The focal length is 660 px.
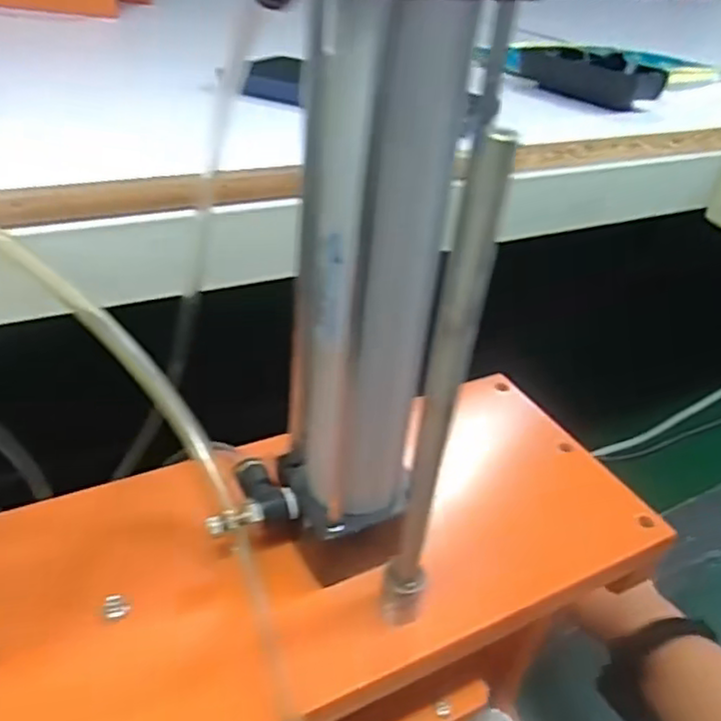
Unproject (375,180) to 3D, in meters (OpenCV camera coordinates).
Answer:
(0.004, -0.044, 0.161)

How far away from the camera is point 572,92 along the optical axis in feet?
1.70

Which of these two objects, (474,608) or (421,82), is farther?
(474,608)

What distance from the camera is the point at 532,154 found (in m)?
0.39

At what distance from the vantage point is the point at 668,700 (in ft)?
1.44

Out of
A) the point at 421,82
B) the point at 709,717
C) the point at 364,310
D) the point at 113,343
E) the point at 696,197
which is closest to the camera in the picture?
the point at 421,82

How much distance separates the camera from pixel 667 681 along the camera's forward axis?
440 millimetres

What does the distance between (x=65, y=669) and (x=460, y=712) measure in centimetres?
14.6

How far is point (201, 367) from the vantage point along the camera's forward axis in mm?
311

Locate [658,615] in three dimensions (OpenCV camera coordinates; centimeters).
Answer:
(22.2, 19.0, 49.5)

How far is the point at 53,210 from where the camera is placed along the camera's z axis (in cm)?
27.0

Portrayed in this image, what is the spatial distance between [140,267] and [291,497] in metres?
0.14

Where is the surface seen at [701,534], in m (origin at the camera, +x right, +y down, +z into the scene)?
(0.404, 0.206, 0.786)

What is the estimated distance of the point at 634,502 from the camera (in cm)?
28.8

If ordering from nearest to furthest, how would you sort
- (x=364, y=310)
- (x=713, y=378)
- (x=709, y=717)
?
1. (x=364, y=310)
2. (x=709, y=717)
3. (x=713, y=378)

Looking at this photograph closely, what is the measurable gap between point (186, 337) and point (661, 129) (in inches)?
14.39

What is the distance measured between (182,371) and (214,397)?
0.02 metres

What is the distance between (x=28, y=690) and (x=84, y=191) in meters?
0.19

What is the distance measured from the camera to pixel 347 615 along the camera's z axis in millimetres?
231

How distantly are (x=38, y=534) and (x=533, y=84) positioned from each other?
494mm

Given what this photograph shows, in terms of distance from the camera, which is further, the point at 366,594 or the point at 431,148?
the point at 366,594

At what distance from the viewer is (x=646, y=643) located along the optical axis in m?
0.49
